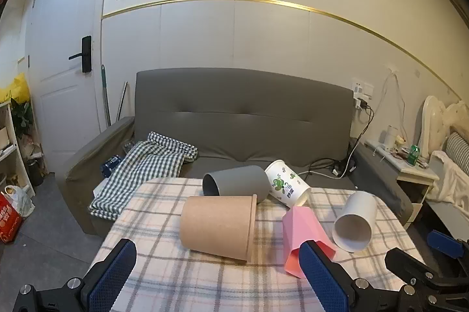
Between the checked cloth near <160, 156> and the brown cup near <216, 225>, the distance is 67 centimetres.
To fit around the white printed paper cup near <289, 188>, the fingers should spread 6 centimetres.
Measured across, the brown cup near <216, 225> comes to 9 centimetres.
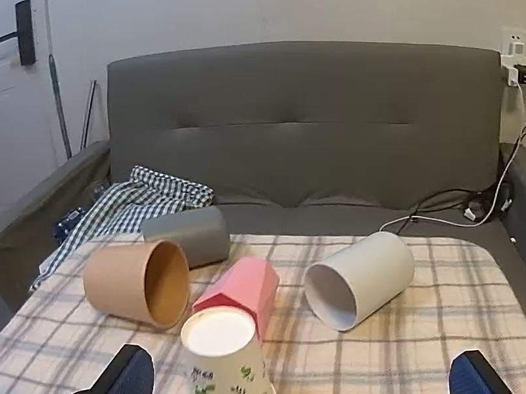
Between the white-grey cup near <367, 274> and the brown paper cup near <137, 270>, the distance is 21 centimetres.
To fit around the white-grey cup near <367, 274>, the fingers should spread 6 centimetres.
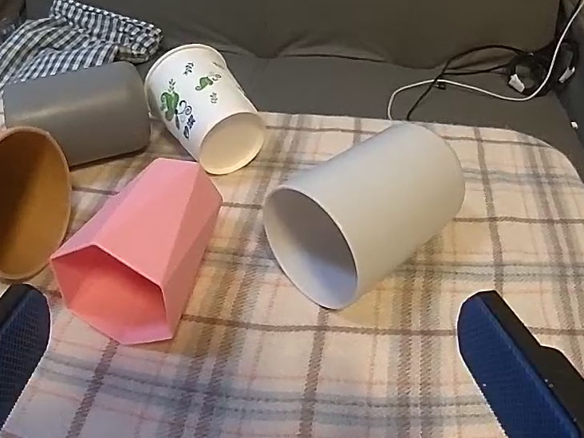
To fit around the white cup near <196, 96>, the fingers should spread 6 centimetres.
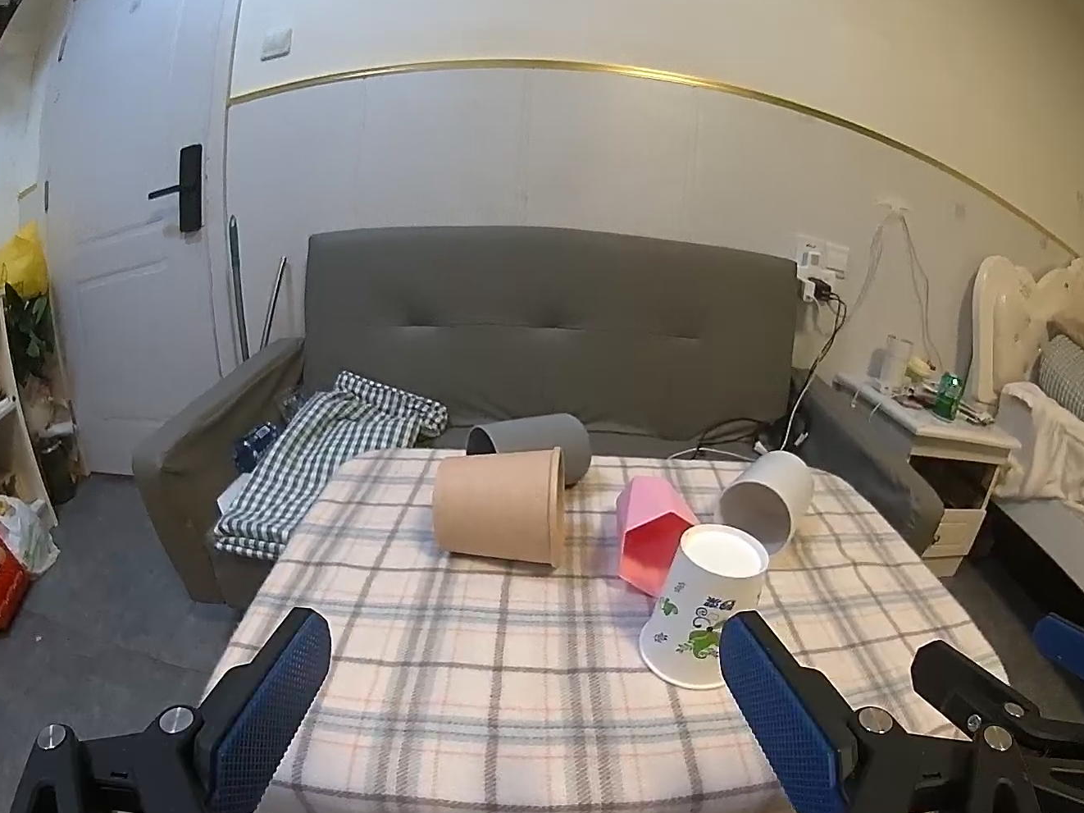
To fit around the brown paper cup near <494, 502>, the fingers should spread 9 centimetres.
